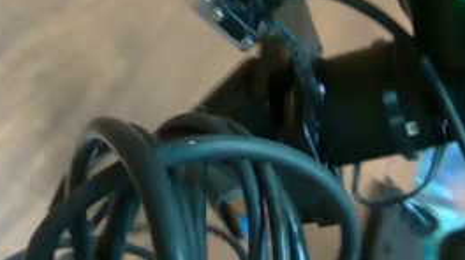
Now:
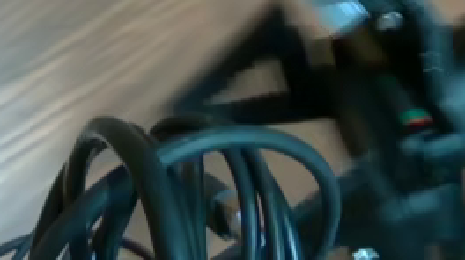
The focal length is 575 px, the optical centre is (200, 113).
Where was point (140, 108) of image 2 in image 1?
[56, 151]
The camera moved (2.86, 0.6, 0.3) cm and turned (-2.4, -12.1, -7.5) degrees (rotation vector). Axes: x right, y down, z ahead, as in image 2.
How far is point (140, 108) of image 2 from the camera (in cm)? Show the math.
Match in image 1: (56, 151)
Lens distortion: small
Without the rotation = (56, 151) rotated by (2.4, 12.1, 7.5) degrees = (178, 115)
Shift in x = 178 - 140 = 38 px
Pixels from centre = 178 - 200 = -22 px
Depth = (focal length * move right - pixels from centre * move ahead) / shift = (575 * 2.86 - (-22) * 0.3) / 38 = (1644.5 - (-6.6)) / 38 = 1651.1 / 38 = 43.4 cm
